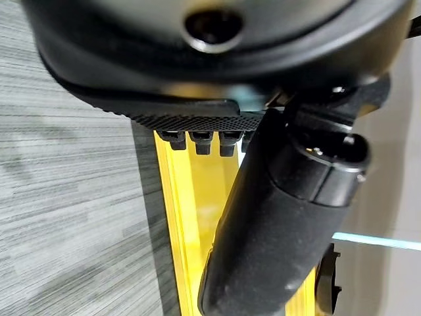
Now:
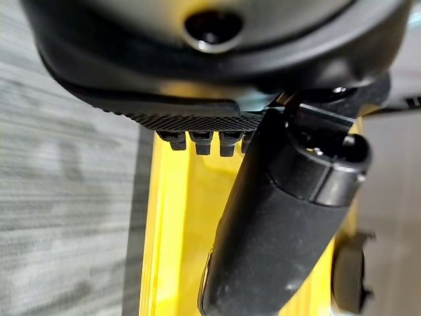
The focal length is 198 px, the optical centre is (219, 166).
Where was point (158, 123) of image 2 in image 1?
on the gripper
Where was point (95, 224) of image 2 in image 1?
[115, 194]
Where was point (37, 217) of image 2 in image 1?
[67, 198]
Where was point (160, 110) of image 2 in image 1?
on the gripper
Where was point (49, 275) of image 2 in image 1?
[92, 241]
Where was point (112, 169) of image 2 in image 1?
[115, 145]
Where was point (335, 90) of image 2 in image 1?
on the gripper
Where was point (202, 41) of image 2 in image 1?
on the gripper
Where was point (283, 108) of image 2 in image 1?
on the gripper
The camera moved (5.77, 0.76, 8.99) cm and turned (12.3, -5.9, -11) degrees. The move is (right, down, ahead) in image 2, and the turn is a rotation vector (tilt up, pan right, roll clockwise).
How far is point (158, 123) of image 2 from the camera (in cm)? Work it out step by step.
In image 1: it moves with the camera, so can't triangulate
Depth ≈ 9.4 cm
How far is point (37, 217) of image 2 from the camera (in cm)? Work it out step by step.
In image 1: (67, 198)
Lens distortion: small
Corrected for the turn = (67, 198) rotated by (-12.3, 5.9, 11) degrees = (85, 212)
Parallax in x = 85 - 37 = 48 px
Pixels from centre = 85 - 219 = -134 px
Depth = (focal length · move right - pixels from centre · move ahead) / parallax = (198 · 5.77 - (-134) · 8.99) / 48 = (1142.46 - (-1204.66)) / 48 = 2347.12 / 48 = 48.9 cm
